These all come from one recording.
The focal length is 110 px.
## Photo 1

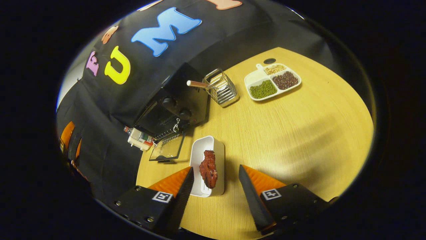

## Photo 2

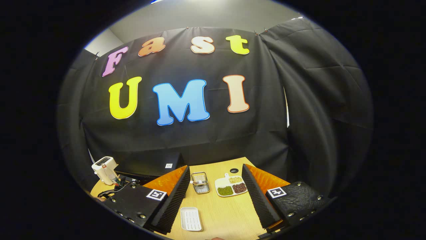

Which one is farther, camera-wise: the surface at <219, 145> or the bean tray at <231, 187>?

The surface at <219, 145>

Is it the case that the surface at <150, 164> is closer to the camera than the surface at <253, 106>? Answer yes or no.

Yes

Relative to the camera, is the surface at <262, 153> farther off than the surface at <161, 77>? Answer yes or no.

Yes

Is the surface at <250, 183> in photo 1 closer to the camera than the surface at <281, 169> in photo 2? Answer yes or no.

Yes

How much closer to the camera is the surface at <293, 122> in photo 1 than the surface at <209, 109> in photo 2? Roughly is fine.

20 inches

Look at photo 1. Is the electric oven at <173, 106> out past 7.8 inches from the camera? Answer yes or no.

Yes

